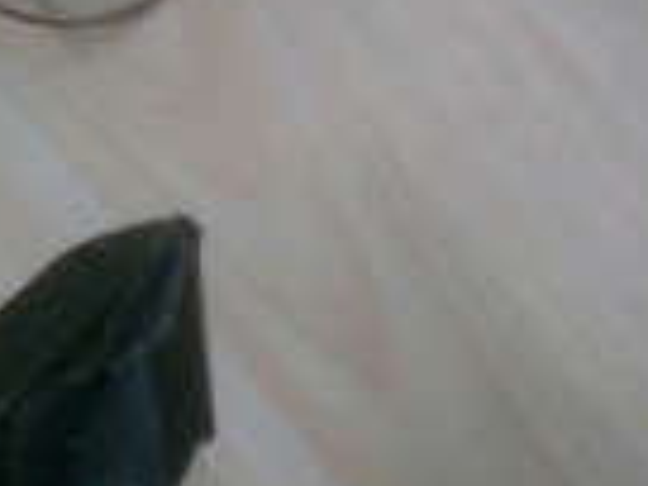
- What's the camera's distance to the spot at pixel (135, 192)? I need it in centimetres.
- 14.6 cm
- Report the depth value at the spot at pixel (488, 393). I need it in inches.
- 5.1 in
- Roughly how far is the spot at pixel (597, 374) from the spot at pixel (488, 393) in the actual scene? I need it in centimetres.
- 1.4 cm
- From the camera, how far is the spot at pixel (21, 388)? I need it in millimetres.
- 70 mm
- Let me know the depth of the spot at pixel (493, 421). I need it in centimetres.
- 12.8 cm
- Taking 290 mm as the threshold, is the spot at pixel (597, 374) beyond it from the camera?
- No
